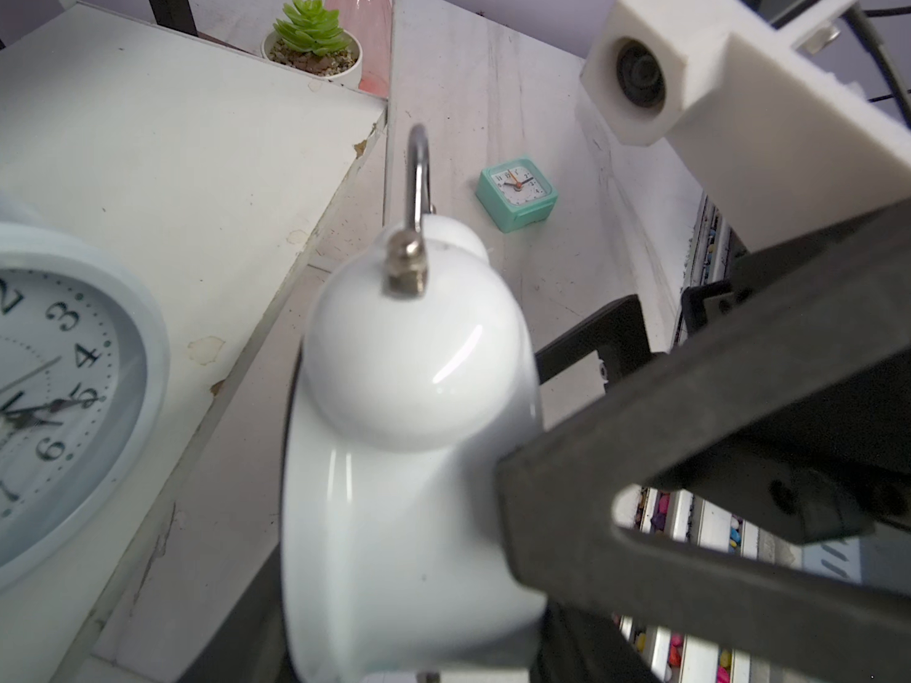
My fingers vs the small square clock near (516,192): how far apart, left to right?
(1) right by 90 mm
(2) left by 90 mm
1

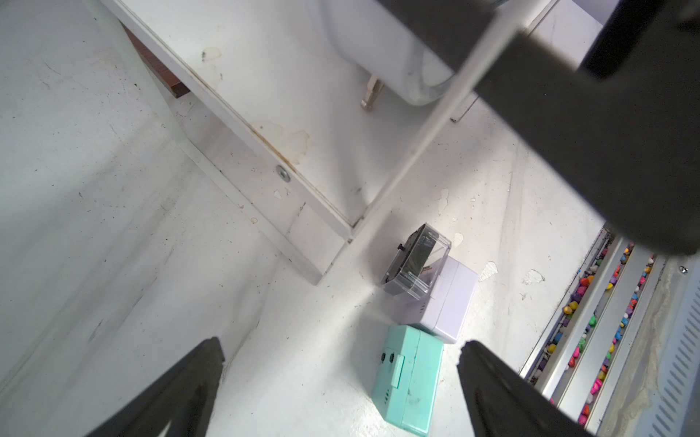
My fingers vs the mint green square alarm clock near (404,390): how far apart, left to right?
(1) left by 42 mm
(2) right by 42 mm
2

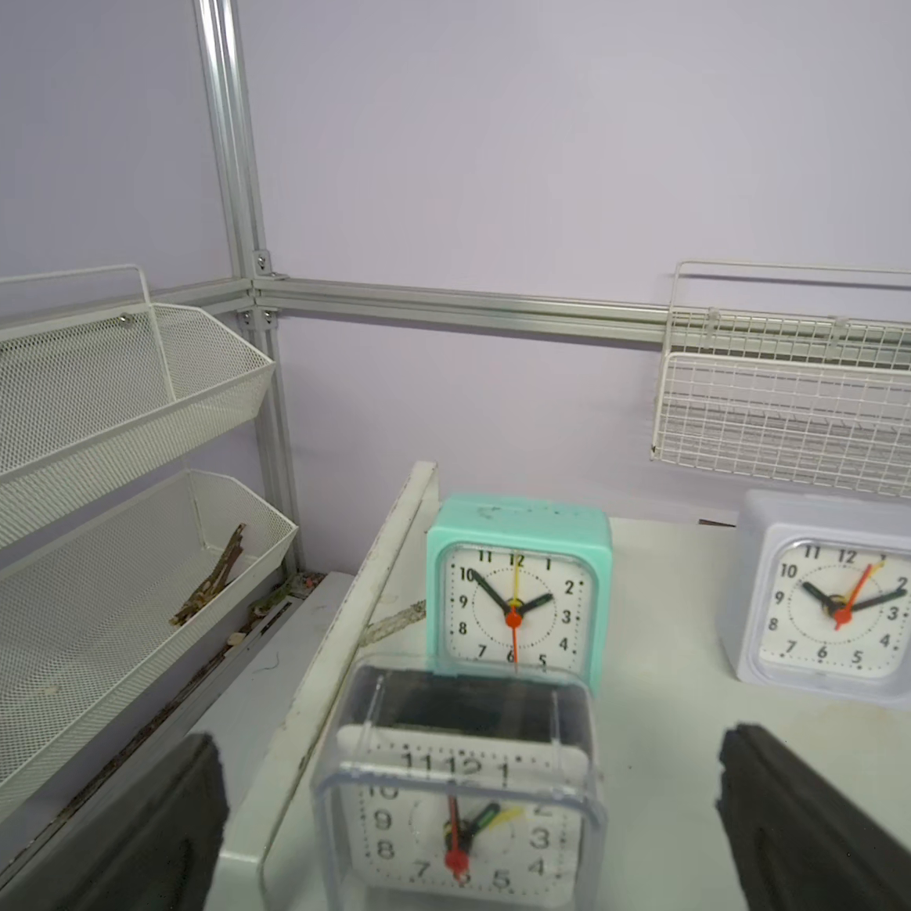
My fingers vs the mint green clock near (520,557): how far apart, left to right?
Right by 16 mm

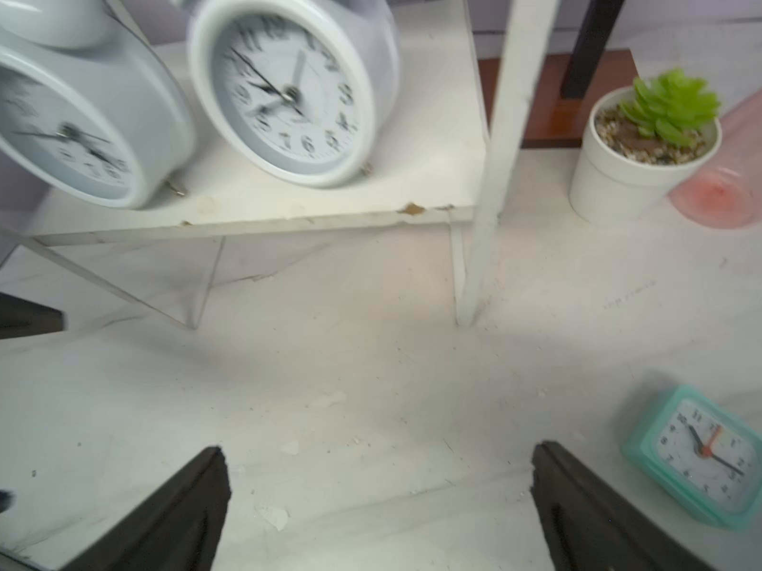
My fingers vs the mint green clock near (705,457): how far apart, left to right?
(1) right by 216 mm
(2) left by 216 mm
1

